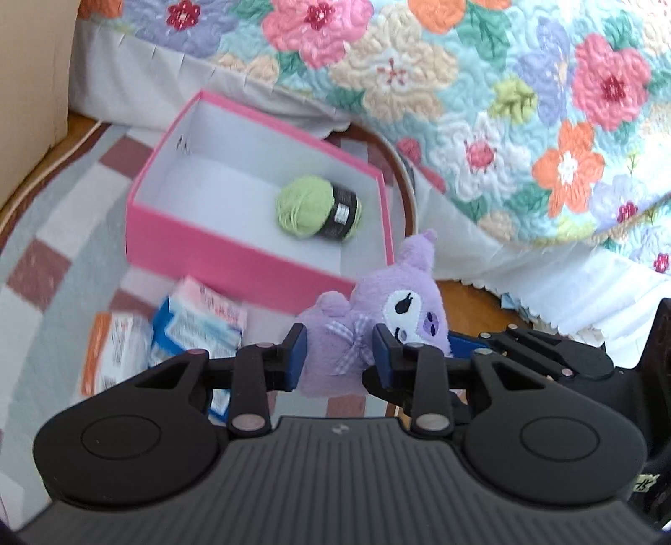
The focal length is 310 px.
Query: Measure the green yarn ball at (310,207) to the orange-and-white packet at (109,356), straight line.
A) 29 cm
B) 16 cm
Result: A)
Query: checking depth order, the purple plush toy at (402,293) or the green yarn ball at (310,207) nearer the camera?
A) the green yarn ball
B) the purple plush toy
Result: B)
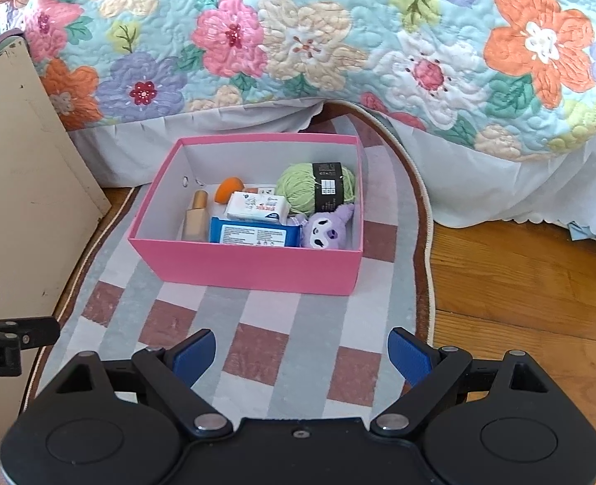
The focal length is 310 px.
Query: Measure the wooden floor at (511,287) to the pink box at (255,266), straight line.
A) 54 cm
B) 39 cm
Result: B)
Query: checking depth order, the striped rug at (263,348) or the white tissue pack at (257,207) nearer the camera?
A) the striped rug
B) the white tissue pack
Result: A)
